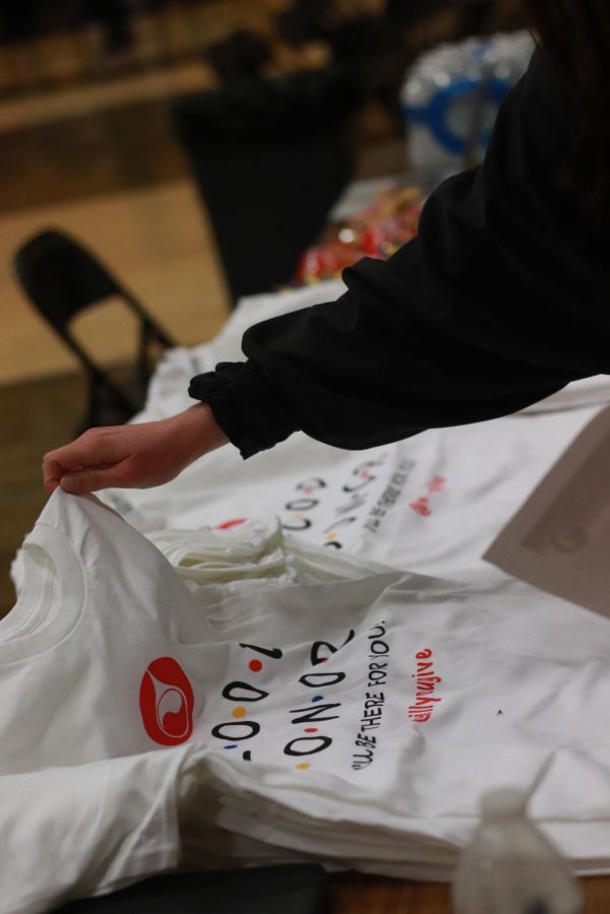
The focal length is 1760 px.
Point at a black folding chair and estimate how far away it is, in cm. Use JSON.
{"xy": [75, 292], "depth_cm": 454.2}
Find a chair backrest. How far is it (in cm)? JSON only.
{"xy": [62, 276], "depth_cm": 450.1}
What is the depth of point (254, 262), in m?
6.054
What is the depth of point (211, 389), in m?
2.753
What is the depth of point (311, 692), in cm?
272.8
